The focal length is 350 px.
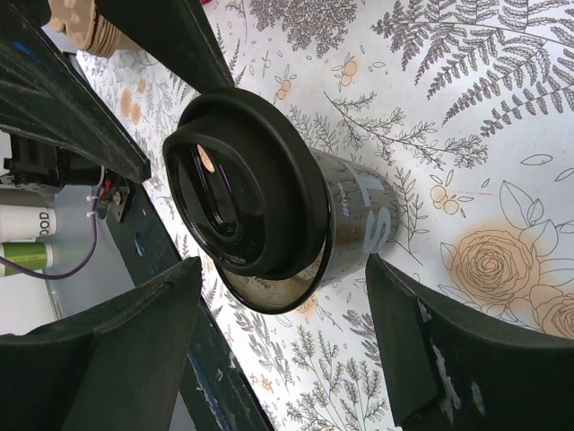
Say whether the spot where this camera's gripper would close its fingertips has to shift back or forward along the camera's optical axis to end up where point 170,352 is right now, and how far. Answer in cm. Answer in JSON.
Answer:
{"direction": "back", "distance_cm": 3.8}

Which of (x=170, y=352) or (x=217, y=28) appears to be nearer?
(x=170, y=352)

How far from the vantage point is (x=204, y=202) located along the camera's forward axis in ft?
0.52

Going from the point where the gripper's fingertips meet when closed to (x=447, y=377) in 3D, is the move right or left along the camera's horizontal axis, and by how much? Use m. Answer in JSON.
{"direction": "right", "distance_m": 0.036}

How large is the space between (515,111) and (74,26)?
0.50 m

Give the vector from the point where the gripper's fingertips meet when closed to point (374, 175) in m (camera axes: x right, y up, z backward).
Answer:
(0.053, 0.045, -0.059)

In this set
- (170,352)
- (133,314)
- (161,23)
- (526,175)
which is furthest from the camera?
(526,175)

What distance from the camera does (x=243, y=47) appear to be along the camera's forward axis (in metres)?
0.32

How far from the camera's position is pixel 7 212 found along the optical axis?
0.75 m

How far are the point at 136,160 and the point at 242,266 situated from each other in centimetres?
5.8

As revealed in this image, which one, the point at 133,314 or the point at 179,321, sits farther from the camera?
the point at 179,321

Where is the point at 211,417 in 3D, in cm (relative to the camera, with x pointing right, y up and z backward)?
(-8.3, -21.5, -37.9)

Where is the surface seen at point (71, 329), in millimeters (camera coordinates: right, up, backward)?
(-46, -23, -74)

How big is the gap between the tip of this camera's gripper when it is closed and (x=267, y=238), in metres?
0.02

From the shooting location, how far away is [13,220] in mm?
759

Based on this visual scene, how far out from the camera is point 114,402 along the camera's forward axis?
0.08m

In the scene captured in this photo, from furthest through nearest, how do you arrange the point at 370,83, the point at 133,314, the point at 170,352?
the point at 370,83 > the point at 170,352 > the point at 133,314

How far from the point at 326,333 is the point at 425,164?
0.14 metres

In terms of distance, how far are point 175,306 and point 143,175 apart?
0.160ft

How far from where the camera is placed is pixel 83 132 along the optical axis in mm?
117

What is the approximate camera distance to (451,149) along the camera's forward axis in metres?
0.20

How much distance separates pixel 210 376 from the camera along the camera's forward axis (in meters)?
0.38

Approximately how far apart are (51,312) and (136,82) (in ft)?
2.46

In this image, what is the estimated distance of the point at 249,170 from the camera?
123 mm

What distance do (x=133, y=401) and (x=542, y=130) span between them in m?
0.20

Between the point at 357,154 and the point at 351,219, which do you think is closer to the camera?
the point at 351,219

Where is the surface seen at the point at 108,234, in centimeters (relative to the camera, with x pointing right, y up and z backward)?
(-29.4, -2.5, -57.5)
